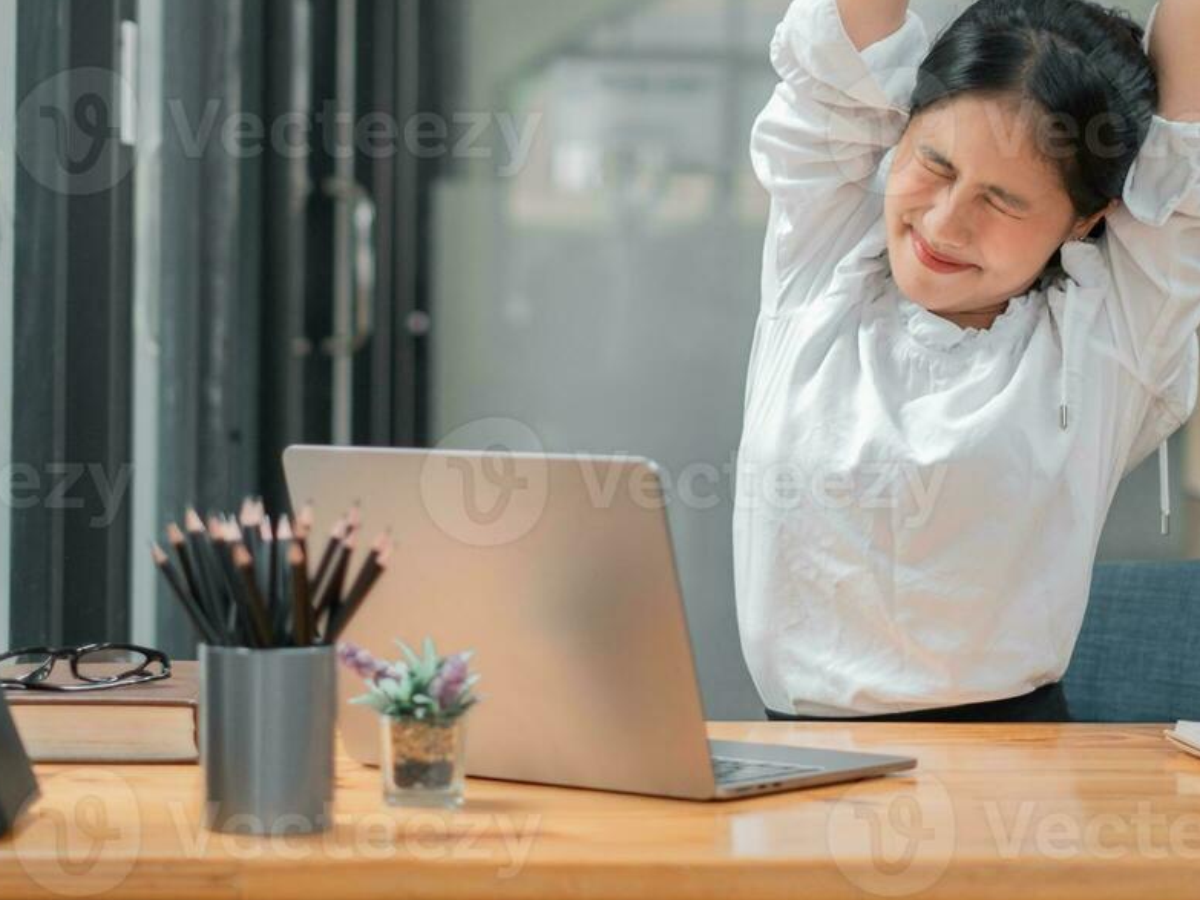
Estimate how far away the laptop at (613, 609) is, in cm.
146.9
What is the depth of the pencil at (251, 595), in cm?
139.6
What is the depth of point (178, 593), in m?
1.428
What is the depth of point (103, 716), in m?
1.647
